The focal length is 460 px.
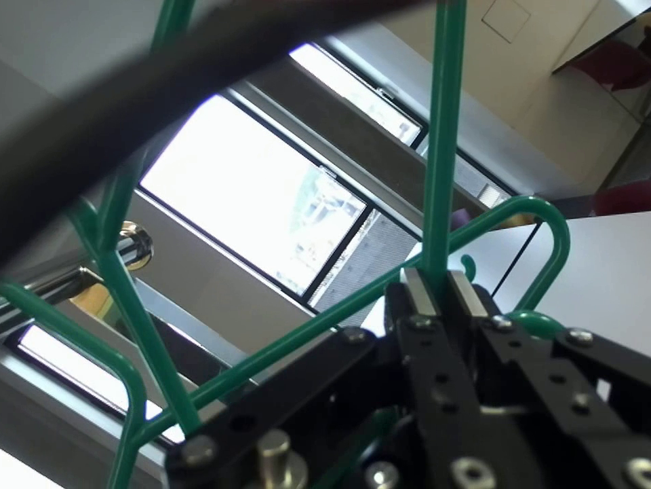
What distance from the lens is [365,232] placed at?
357.0 centimetres

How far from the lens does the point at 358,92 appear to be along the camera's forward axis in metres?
3.63

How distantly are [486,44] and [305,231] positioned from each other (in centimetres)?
174.6

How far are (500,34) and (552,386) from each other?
10.659 ft

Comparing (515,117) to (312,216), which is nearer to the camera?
(515,117)

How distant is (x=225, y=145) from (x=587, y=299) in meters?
2.74

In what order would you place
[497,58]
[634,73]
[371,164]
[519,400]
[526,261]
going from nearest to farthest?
[519,400]
[526,261]
[634,73]
[497,58]
[371,164]

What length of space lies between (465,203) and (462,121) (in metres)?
0.58

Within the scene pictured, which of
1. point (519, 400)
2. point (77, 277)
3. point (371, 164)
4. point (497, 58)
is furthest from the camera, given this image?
point (371, 164)

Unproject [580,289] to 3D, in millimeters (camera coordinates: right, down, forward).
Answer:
(727, 129, 1296)

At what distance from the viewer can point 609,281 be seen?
1215 millimetres

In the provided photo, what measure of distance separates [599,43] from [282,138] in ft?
6.81

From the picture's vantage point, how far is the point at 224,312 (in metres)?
3.21

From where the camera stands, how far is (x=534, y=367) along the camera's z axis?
3.87 inches

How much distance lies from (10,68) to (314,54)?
2.61 metres

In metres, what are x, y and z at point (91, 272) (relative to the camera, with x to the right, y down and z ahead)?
(-0.136, 0.016, 0.275)

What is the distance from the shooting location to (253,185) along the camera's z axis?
3.43 metres

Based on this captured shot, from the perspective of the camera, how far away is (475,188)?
3.69 m

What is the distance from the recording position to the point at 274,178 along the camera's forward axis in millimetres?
3455

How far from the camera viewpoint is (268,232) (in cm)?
344.7

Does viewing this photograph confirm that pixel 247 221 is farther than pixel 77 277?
Yes

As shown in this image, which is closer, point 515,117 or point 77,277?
point 77,277

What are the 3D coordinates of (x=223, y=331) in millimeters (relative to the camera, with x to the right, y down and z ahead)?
(-694, 596, 3201)
